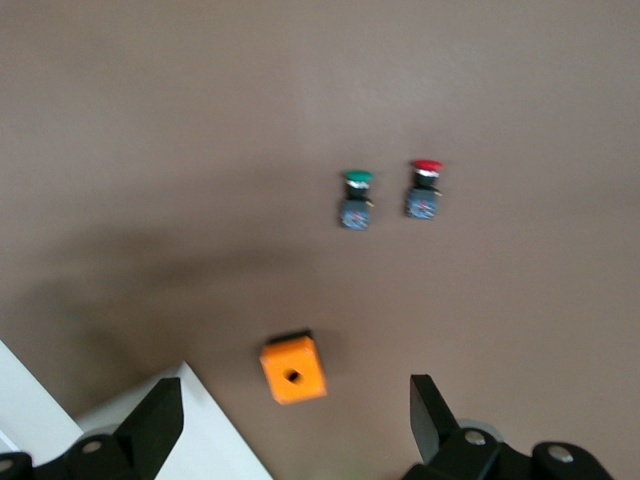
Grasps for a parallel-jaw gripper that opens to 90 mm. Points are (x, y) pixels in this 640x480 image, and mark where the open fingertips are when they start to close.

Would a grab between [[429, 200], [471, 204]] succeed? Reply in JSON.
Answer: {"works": false, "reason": "finger_hits_object"}

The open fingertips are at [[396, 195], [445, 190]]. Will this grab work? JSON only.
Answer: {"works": true}

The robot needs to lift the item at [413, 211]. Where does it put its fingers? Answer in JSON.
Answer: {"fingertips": [[401, 185], [442, 191]]}

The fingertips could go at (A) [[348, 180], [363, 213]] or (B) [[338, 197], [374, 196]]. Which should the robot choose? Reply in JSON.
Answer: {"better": "B", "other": "too_narrow"}

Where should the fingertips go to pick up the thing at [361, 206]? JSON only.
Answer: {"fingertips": [[336, 196], [376, 200]]}

